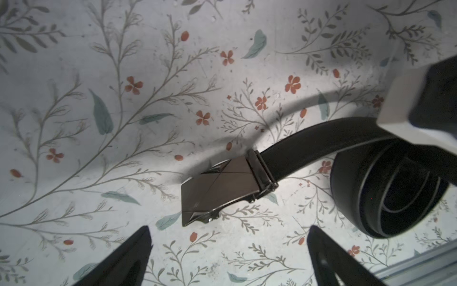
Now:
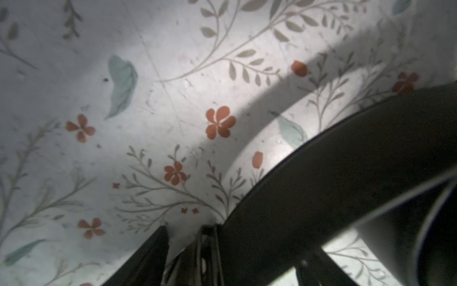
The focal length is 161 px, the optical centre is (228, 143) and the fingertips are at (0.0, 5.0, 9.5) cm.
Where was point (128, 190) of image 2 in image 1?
[234, 103]
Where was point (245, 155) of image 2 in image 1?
[298, 107]
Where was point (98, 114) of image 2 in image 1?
[239, 54]
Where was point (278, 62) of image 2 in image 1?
[328, 66]
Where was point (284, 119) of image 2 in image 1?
[322, 95]
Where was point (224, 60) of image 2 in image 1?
[306, 54]
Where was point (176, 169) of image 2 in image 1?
[262, 101]
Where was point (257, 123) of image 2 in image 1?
[309, 92]
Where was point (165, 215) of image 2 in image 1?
[245, 126]
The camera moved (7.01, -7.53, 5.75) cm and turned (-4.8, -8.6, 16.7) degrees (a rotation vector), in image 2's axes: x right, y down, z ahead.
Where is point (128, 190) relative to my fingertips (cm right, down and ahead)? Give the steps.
In image 1: (234, 103)
Lens distortion: small
Without the rotation = (234, 103) rotated by (4.8, 8.6, -16.7) degrees = (244, 84)
Shift in x = 244 - 128 = 116 px
Pixels from centre = 244 - 228 = 16 px
Depth = (focal length * move right - pixels from centre * move ahead) / shift = (161 * 7.01 - 16 * 5.75) / 116 = (1128.61 - 92) / 116 = 1036.61 / 116 = 8.9 cm
Right of the camera = (x - centre x) * depth / focal length = (128 - 228) * 8.9 / 161 = -5.5 cm
Down from the camera = (y - centre y) * depth / focal length = (190 - 143) * 8.9 / 161 = 2.6 cm
From the fingertips = (right, down, depth) - fingertips = (-5.5, 2.6, 8.9) - (0.0, 5.0, 9.5) = (-5.5, -2.4, -0.6) cm
Between the fingers? no
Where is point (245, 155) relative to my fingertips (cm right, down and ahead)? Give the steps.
In image 1: (298, 107)
Lens distortion: small
Without the rotation = (298, 107) rotated by (4.8, 8.6, -16.7) degrees = (314, 65)
Shift in y = 65 - 155 = -90 px
Pixels from centre = 65 - 143 = -78 px
Depth = (focal length * move down - pixels from centre * move ahead) / shift = (161 * (-7.53) - (-78) * 5.75) / (-90) = (-1212.33 - (-448.5)) / (-90) = -763.83 / (-90) = 8.5 cm
Right of the camera = (x - centre x) * depth / focal length = (245 - 228) * 8.5 / 161 = 0.9 cm
Down from the camera = (y - centre y) * depth / focal length = (155 - 143) * 8.5 / 161 = 0.6 cm
From the fingertips = (right, down, depth) - fingertips = (0.9, 0.6, 8.5) - (0.0, 5.0, 9.5) = (0.9, -4.4, -1.0) cm
Between the fingers? no
